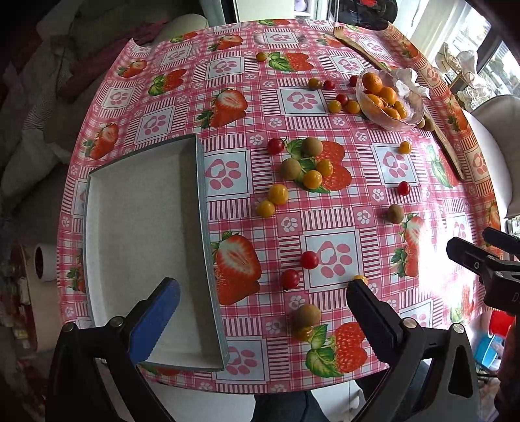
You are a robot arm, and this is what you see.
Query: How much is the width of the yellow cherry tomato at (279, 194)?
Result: About 2.3 centimetres.
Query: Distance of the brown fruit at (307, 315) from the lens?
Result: About 19.6 centimetres.
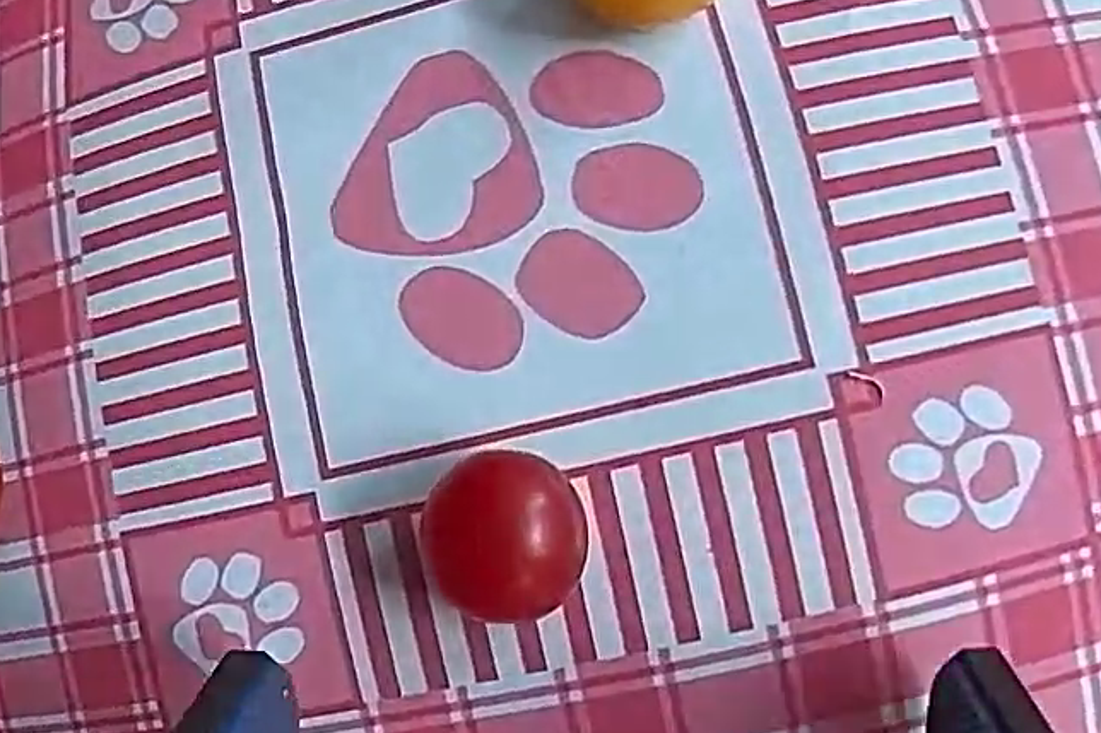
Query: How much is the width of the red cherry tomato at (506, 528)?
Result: About 2.0 centimetres.
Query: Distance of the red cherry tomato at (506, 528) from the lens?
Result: About 11.6 centimetres.
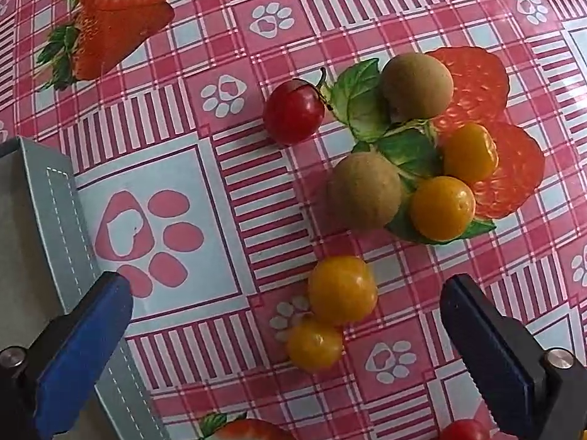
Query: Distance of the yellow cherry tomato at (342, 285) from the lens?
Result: About 12.2 centimetres.
